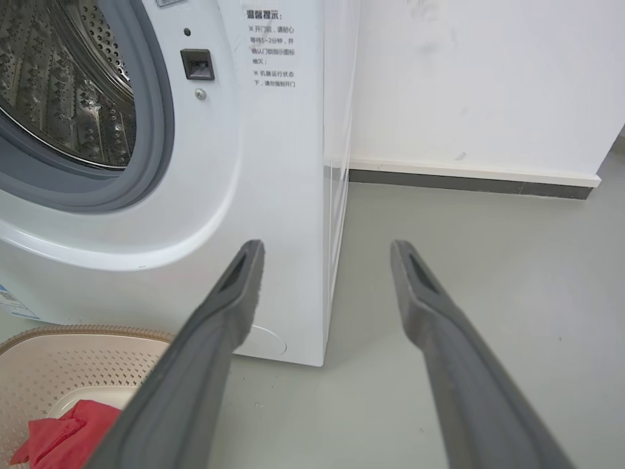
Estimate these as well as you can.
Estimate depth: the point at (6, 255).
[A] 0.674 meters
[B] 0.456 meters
[B]
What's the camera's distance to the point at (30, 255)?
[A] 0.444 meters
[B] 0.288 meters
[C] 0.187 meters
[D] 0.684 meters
[A]
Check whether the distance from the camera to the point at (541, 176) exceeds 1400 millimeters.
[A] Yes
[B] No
[B]
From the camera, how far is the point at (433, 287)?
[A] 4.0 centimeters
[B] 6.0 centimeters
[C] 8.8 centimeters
[C]
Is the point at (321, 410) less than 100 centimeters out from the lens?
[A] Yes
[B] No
[A]
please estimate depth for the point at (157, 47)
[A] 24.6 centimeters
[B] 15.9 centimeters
[A]
